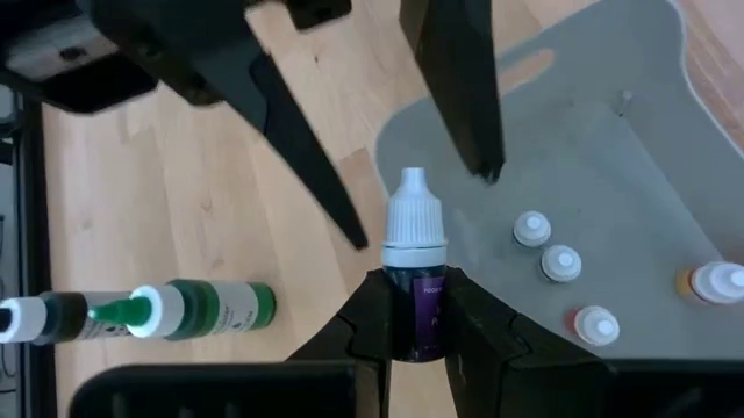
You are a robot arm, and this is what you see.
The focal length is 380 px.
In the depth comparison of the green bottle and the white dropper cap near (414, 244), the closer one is the white dropper cap.
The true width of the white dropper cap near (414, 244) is 1.4 cm.
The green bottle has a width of 3.3 cm.
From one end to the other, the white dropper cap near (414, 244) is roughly 2.6 cm.
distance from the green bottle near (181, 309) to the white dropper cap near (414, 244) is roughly 15.9 cm
